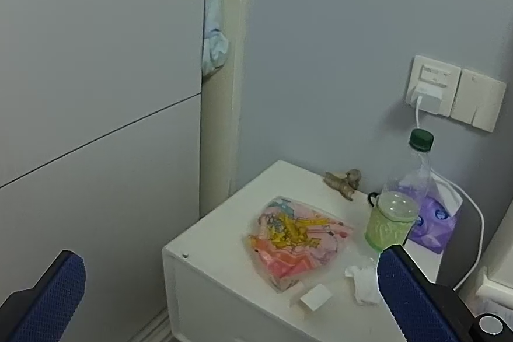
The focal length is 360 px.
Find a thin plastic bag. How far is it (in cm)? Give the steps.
Pixel: (293, 239)
Edge pixels: (257, 217), (323, 264)
Apparent size = √((323 - 257)² + (264 - 217)²) = 81 px
Physical size ≈ 11.1 cm
Distance from the camera = focal length × physical size / apparent size = 360 × 11.1 / 81 = 49.3 cm
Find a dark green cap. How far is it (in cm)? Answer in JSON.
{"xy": [419, 139], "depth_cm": 39.9}
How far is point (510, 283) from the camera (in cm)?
37.6
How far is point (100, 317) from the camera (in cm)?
64.3
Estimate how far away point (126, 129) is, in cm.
55.1
